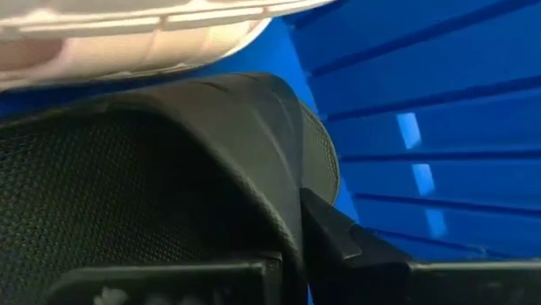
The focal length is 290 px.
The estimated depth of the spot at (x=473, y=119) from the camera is 135 millimetres.
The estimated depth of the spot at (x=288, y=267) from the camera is 66 millimetres.
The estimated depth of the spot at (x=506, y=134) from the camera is 129 millimetres.
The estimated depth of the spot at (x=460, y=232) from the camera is 163 millimetres.
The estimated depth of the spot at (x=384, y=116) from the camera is 167 millimetres.
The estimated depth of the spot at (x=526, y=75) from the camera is 115 millimetres.
